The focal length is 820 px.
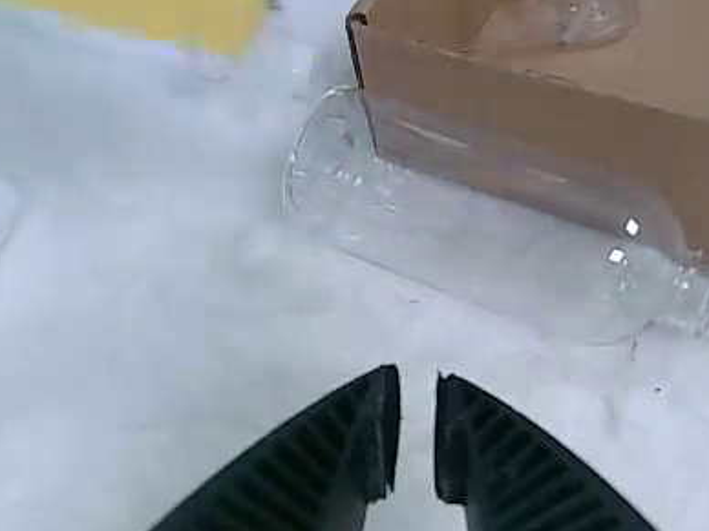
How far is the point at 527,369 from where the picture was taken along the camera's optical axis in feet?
0.658

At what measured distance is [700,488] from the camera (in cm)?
17.6

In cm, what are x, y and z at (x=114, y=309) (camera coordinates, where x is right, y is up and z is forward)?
(-6.4, -1.2, 23.2)

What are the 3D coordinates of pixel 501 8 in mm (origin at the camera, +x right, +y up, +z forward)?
(51, 90, 287)

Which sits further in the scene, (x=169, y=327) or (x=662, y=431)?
(x=169, y=327)

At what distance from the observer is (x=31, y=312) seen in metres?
0.235

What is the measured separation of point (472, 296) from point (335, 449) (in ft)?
0.349

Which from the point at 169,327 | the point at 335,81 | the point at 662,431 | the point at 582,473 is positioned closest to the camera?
the point at 582,473

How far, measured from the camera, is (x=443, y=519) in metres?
0.182

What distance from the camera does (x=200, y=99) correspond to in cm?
27.8

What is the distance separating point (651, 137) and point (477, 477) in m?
0.108

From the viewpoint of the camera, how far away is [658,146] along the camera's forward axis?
0.186m

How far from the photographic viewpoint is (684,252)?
8.11 inches

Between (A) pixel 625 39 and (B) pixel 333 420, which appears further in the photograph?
(A) pixel 625 39

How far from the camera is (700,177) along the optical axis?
18.5 centimetres

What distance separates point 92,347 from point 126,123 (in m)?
0.084

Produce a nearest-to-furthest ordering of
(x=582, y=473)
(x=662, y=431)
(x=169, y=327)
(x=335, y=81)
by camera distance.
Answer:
(x=582, y=473)
(x=662, y=431)
(x=169, y=327)
(x=335, y=81)

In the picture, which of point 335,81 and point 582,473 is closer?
point 582,473

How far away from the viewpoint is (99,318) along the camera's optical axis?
231mm

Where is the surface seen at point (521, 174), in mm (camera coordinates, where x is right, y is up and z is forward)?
(45, 25, 221)

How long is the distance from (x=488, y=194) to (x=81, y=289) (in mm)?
116

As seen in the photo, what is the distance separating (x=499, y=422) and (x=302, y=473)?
3.1cm

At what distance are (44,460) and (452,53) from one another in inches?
5.48
